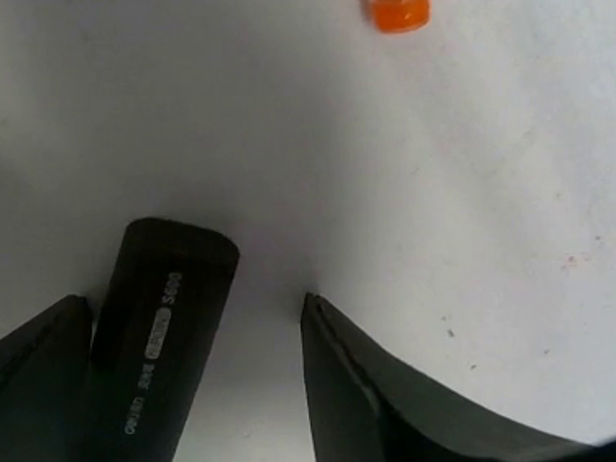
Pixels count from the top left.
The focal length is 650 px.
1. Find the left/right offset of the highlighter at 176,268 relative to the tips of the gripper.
left: 0.3 cm
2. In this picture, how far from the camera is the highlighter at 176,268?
12.8 cm
